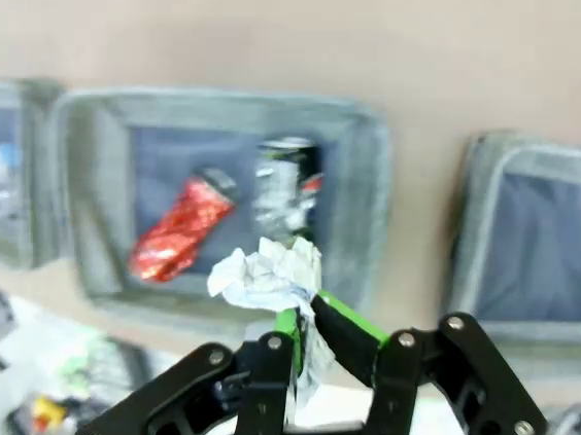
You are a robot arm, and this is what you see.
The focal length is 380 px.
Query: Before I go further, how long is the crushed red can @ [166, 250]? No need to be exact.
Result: 0.13 m
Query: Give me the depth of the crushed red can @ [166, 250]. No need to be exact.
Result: 0.35 m
